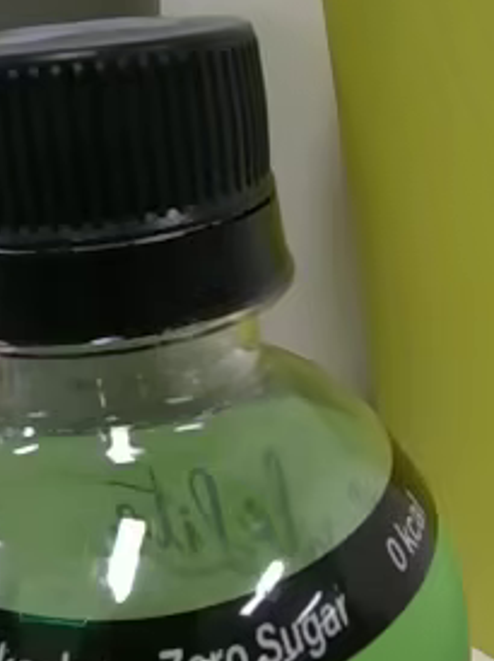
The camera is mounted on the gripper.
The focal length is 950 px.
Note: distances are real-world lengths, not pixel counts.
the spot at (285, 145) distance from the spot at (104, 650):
34.6 cm.
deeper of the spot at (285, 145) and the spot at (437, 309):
The spot at (285, 145).
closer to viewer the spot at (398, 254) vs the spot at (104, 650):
The spot at (104, 650).
